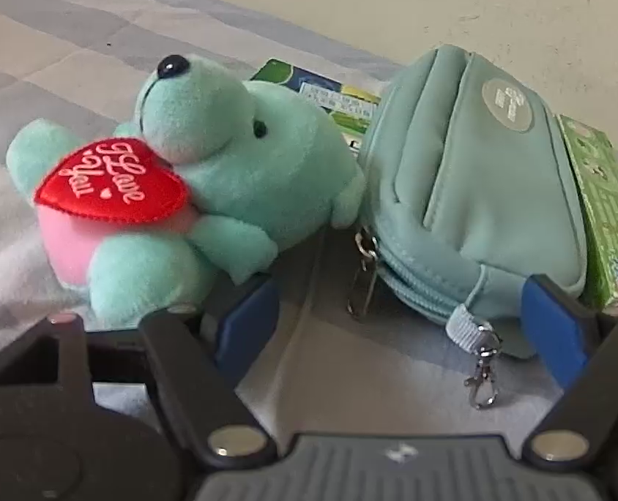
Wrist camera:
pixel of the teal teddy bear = column 192, row 184
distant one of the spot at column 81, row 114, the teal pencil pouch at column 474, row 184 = the spot at column 81, row 114
